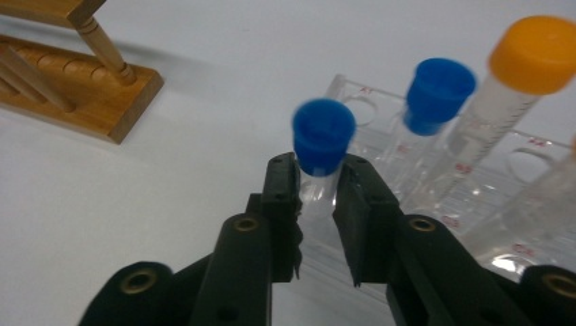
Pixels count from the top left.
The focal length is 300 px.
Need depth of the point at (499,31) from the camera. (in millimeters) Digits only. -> 250
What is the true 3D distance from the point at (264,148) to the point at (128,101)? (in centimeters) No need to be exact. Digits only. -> 11
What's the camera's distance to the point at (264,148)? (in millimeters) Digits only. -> 212
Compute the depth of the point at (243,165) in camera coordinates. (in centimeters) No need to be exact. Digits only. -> 21
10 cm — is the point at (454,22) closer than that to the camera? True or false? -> false
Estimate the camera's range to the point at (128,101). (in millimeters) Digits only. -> 225
